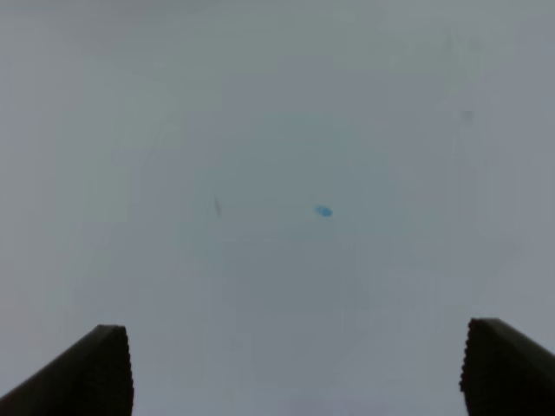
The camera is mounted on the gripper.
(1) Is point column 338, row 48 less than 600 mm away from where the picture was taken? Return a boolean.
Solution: True
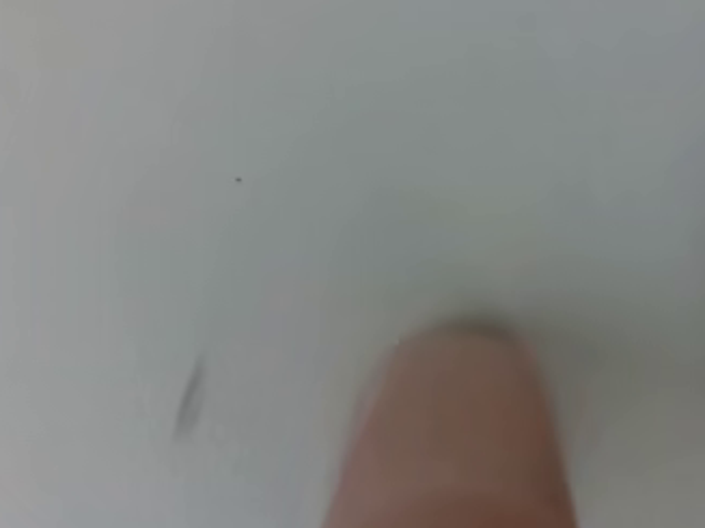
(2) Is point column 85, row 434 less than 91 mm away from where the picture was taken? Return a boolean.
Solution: False
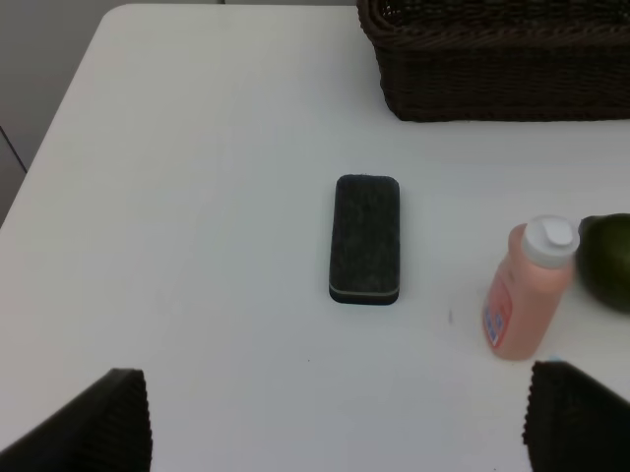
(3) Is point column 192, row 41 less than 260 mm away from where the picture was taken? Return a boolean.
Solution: False
